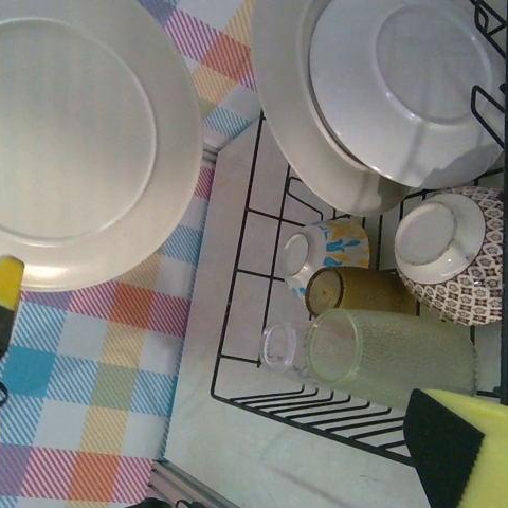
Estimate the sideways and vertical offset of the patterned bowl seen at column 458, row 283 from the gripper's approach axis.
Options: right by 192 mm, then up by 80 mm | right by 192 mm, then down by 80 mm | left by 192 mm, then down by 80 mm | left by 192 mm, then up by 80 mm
right by 192 mm, then down by 80 mm

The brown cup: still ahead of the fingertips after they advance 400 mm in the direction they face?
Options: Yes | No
No

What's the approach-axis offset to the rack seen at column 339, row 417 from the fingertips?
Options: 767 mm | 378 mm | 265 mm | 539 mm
265 mm

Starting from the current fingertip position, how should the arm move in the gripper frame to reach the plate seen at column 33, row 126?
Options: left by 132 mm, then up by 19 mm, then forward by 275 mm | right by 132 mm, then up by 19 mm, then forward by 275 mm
left by 132 mm, then up by 19 mm, then forward by 275 mm

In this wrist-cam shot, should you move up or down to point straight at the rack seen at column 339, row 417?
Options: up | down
down

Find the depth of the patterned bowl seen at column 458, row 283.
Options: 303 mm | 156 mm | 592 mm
303 mm

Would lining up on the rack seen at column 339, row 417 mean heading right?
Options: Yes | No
Yes

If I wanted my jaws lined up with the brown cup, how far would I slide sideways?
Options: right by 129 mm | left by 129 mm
right by 129 mm

